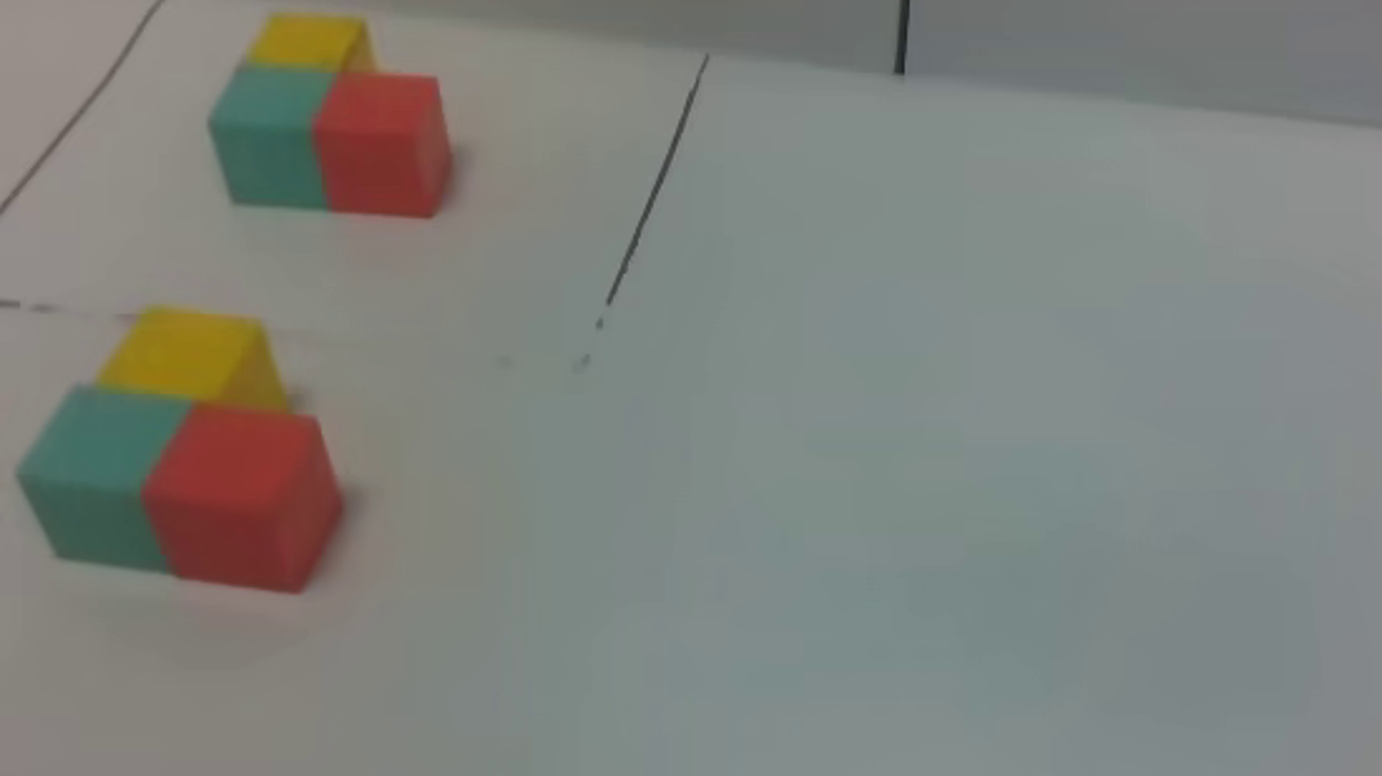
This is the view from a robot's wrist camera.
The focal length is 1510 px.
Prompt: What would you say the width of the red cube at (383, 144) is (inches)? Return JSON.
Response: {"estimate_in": 2.0}

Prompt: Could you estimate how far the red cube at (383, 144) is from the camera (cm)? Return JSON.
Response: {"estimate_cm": 55.9}

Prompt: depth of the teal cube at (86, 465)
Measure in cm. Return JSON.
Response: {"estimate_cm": 43.8}

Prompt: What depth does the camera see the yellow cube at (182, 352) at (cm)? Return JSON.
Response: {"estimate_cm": 47.5}

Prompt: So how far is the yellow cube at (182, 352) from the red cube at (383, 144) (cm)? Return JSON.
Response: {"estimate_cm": 12.7}

